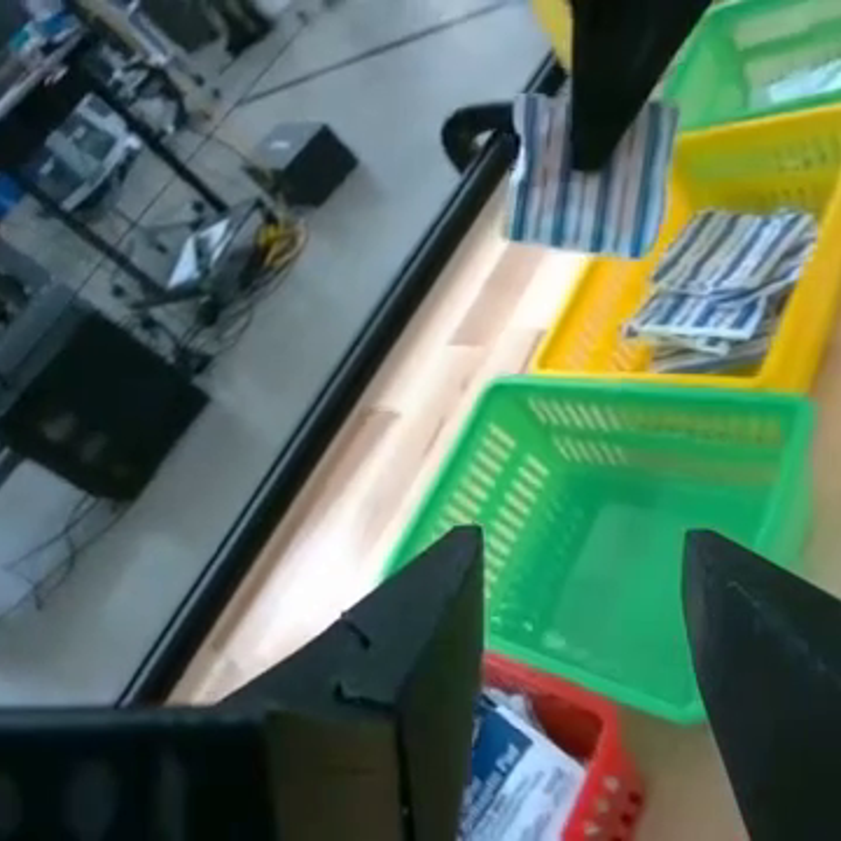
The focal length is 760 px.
### Before grasping, in my camera's picture, do I need to go up or down to point straight at the yellow bin at column 720, row 253?
Up

### Where is the yellow bin at column 720, row 253 left-right relative to the gripper fingers, and how far?
Right 8.6 centimeters

### What advance is still needed to bring the fingertips level with the yellow bin at column 720, row 253?
Around 27.1 centimeters

